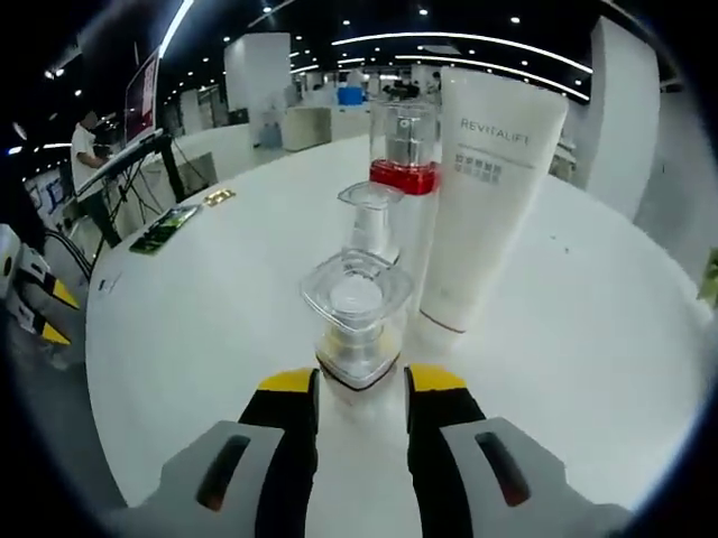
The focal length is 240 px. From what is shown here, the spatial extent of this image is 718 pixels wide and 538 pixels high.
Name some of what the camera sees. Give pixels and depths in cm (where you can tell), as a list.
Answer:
- clear-topped bottle (369, 224)
- clear square cap (357, 318)
- white Revitalift tube (493, 203): 9.2 cm
- white table (202, 324): 18.8 cm
- red band (404, 177)

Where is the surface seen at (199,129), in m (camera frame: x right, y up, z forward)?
(-3.717, 3.106, 3.833)

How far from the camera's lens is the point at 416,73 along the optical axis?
4.126 meters

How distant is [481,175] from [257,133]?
4.755 meters

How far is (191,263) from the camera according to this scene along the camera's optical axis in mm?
255

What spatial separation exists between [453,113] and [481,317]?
0.574 feet

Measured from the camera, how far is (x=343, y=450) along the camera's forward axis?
11.8cm

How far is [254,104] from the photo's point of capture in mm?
3295

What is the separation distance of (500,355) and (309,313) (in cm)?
17.1

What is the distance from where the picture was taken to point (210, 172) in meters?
1.556

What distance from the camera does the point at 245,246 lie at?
281 mm

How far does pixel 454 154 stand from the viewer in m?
0.091

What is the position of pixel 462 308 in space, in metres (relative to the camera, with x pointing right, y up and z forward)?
(0.064, -0.028, 0.138)

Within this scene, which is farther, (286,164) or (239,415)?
(286,164)

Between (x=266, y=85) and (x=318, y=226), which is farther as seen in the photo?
(x=266, y=85)

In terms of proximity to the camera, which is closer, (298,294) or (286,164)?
(298,294)

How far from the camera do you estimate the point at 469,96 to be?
7.3 centimetres

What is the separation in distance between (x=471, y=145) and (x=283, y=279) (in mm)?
208
